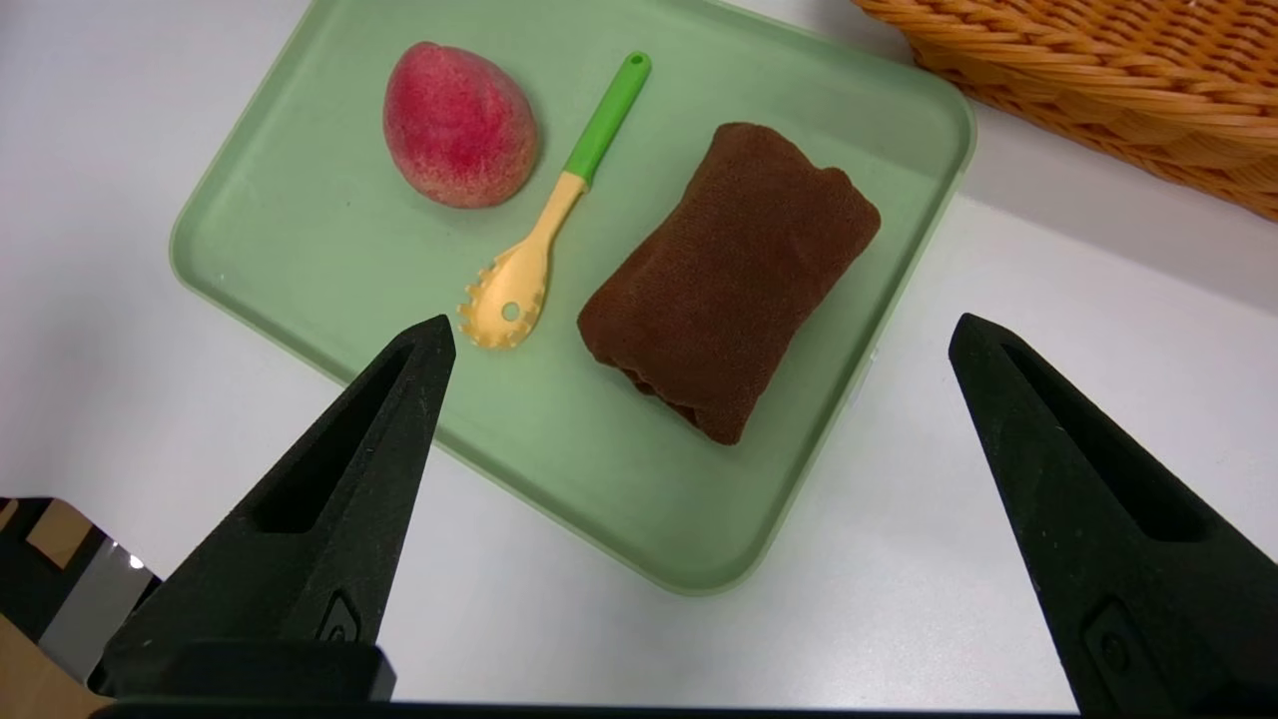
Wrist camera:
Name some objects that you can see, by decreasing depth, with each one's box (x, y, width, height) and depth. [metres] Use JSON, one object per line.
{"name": "green tray", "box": [171, 0, 803, 593], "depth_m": 0.373}
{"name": "red peach", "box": [383, 42, 155, 166], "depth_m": 0.291}
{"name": "brown folded cloth", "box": [578, 123, 303, 321], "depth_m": 0.252}
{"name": "orange wicker basket", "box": [855, 0, 423, 220], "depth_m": 0.213}

